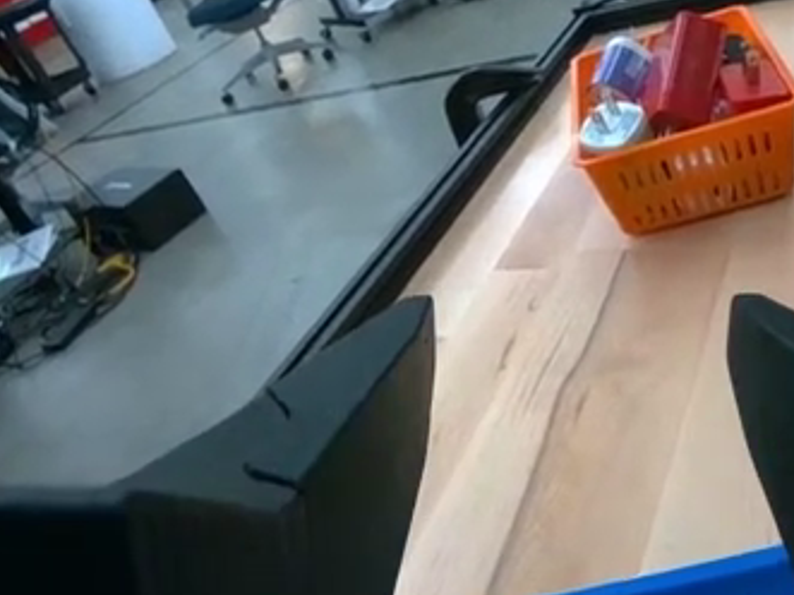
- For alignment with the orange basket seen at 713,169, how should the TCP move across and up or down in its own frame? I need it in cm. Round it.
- 9 cm to the right; 7 cm down
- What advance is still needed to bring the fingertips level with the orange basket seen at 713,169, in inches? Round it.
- 10 in
